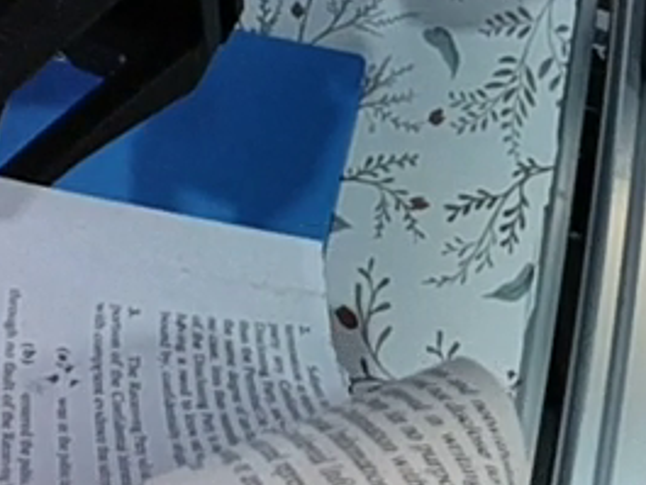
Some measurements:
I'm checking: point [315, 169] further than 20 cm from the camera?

yes

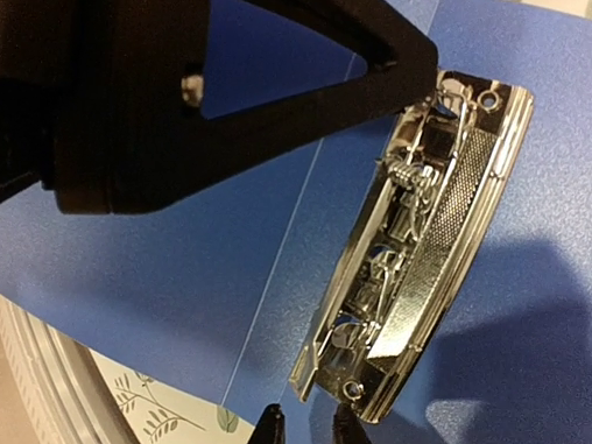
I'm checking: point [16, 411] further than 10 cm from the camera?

yes

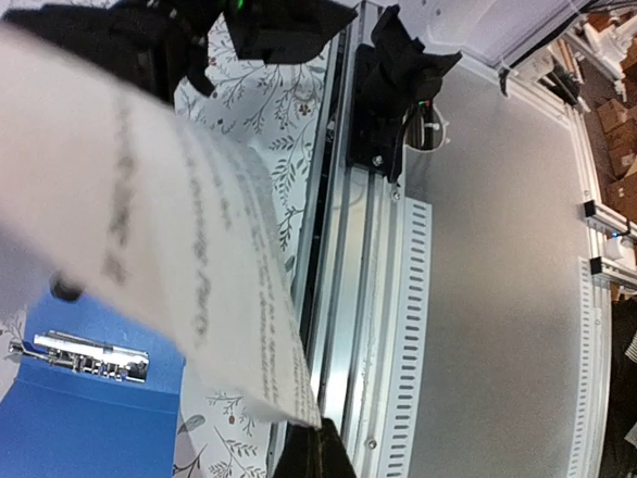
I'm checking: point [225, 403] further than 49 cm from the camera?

no

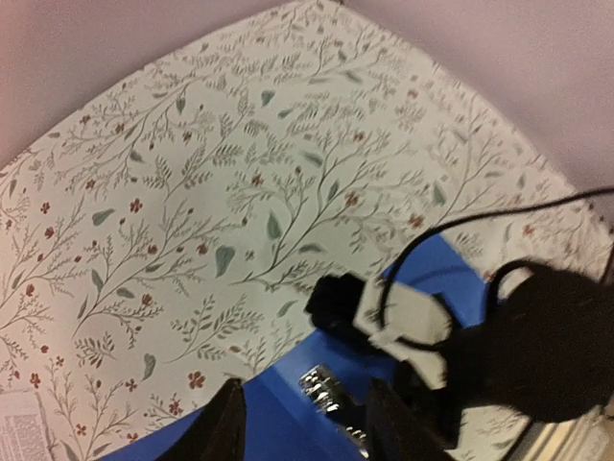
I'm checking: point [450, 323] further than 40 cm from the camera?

no

